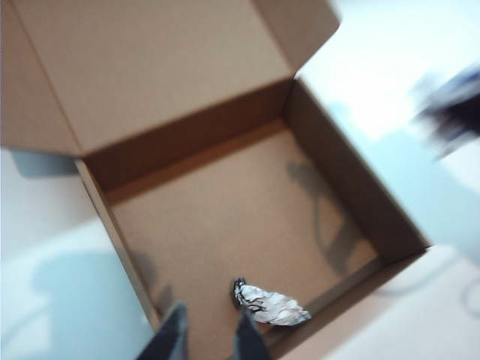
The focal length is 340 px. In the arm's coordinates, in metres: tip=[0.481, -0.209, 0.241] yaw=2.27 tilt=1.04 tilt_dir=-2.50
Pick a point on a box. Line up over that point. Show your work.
Box: pixel (220, 175)
Spot straight below the gripper: (204, 357)
Offset right in the picture ≈ 0.001 m
Offset up in the picture ≈ 0.156 m
Picture right, in the arm's axes = (cos(yaw), sin(yaw)) = (cos(2.27), sin(2.27)) = (-0.644, 0.765)
Picture up, in the arm's axes = (-sin(yaw), cos(yaw)) = (-0.765, -0.644)
Move = offset right × picture right + offset up × picture up = 0.001 × (-0.644, 0.765) + 0.156 × (-0.765, -0.644) = (-0.120, -0.100) m
New position = tip + move = (0.481, -0.209) + (-0.120, -0.100) = (0.361, -0.309) m
Length of the move = √((-0.120)² + (-0.100)²) = 0.156 m
Lined up before the move (within 0.02 m)? 0.156 ≥ 0.02, so no
